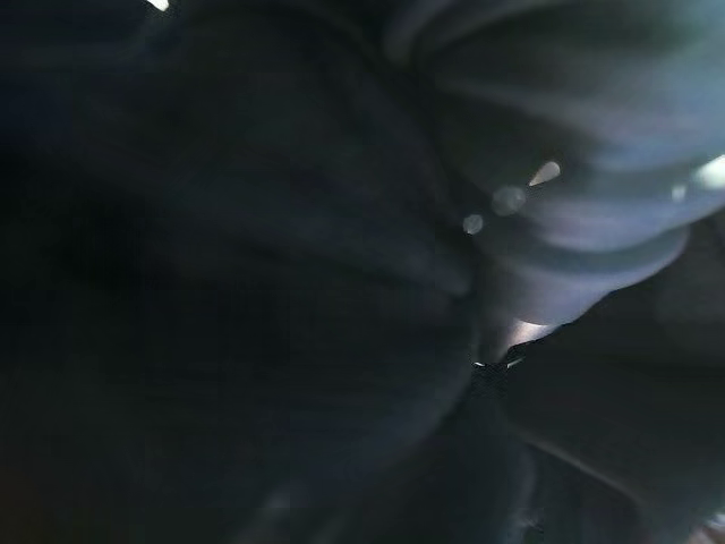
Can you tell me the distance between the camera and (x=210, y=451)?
0.202 ft

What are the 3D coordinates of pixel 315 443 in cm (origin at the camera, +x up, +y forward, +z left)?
(-2.8, 6.6, 1.0)

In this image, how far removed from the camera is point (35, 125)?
0.244ft

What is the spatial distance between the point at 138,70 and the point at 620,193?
0.11 m

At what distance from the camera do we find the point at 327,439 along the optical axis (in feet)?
0.22

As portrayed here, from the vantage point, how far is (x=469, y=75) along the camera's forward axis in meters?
0.07

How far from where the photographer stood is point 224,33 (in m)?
0.08

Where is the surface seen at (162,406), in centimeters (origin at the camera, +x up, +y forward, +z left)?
(-2.0, 6.3, 3.7)

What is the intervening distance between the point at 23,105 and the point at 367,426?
9.8 cm

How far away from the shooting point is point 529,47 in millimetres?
64

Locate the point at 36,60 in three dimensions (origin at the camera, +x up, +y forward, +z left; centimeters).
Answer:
(4.9, 7.4, 7.1)

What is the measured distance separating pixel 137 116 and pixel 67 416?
0.06 metres

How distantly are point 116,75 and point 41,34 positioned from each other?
0.02 meters

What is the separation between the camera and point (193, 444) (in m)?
0.06

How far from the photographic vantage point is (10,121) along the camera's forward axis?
73 millimetres

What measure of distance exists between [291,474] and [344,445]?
11 millimetres

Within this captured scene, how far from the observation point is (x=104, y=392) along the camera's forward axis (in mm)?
62
